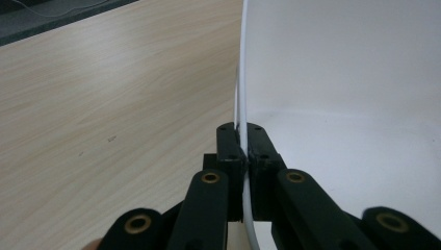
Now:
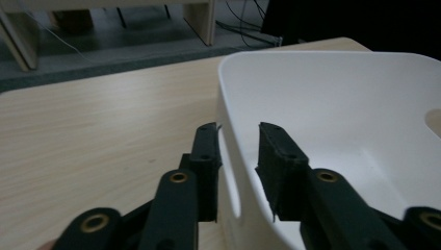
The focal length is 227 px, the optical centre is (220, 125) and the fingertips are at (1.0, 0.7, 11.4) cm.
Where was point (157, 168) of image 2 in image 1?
[119, 147]
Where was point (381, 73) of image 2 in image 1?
out of view
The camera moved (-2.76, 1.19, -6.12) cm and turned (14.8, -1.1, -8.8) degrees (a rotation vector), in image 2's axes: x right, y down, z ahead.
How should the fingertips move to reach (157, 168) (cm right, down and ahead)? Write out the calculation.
Match in image 1: (119, 147)
Lens distortion: small
Without the rotation = (119, 147) rotated by (-14.8, 1.1, 8.8) degrees = (112, 192)
Parallax in x = 112 - 157 = -45 px
Pixels from centre = 112 - 220 = -108 px
Depth = (focal length * move right - pixels from centre * move ahead) / parallax = (227 * (-2.76) - (-108) * (-6.12)) / (-45) = (-626.52 - 660.96) / (-45) = -1287.48 / (-45) = 28.6 cm
Right of the camera = (x - centre x) * depth / focal length = (157 - 220) * 28.6 / 227 = -7.9 cm
Down from the camera = (y - centre y) * depth / focal length = (168 - 125) * 28.6 / 227 = 5.4 cm
From the fingertips = (right, down, depth) - fingertips = (-7.9, 5.4, 28.6) - (1.0, 0.7, 11.4) = (-8.9, 4.7, 17.2) cm
Is that point where the fingertips would close? no
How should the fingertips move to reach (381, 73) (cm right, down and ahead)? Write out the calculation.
Match in image 1: out of view, so can't triangulate
Estimated depth ~ 26.9 cm
Right of the camera ~ 19.3 cm
Down from the camera ~ -6.2 cm
From the fingertips = (right, down, depth) - fingertips = (19.3, -6.2, 26.9) - (1.0, 0.7, 11.4) = (18.3, -6.9, 15.5) cm
Is that point where the fingertips would close? no
